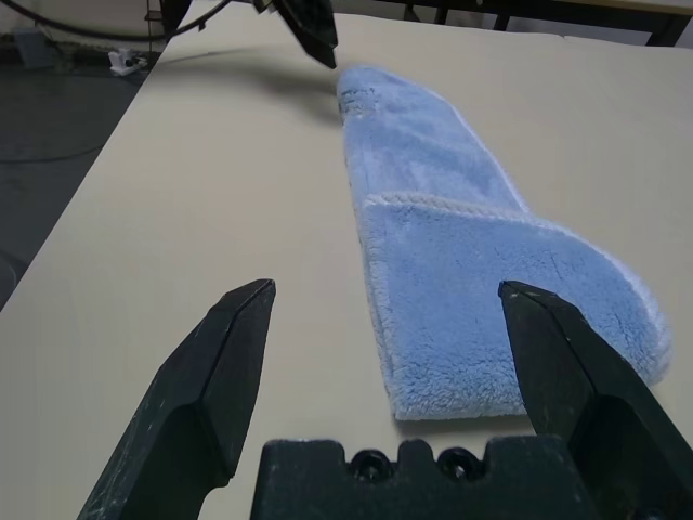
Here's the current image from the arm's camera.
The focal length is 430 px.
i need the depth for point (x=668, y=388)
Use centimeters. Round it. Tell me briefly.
The range from the camera to point (x=668, y=388) is 22cm.
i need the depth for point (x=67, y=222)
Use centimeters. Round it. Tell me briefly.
The range from the camera to point (x=67, y=222) is 25cm.
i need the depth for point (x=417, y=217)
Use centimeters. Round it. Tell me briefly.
The range from the camera to point (x=417, y=217) is 25cm.
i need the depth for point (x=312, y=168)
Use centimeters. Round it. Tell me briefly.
The range from the camera to point (x=312, y=168) is 32cm.
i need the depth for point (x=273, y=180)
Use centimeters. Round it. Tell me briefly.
The range from the camera to point (x=273, y=180) is 30cm.
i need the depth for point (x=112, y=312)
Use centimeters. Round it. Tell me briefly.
The range from the camera to point (x=112, y=312) is 21cm.
